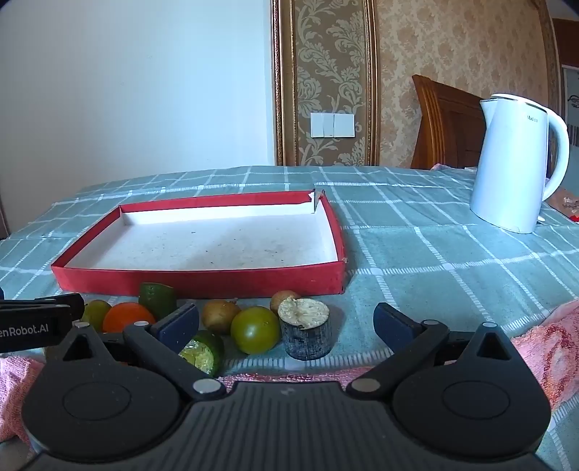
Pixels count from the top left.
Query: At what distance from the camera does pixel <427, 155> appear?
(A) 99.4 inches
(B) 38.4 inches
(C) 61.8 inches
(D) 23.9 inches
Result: B
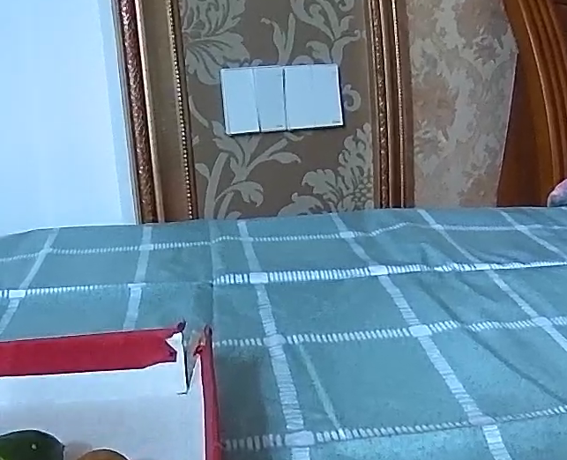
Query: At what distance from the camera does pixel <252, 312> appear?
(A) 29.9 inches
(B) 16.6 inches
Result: B
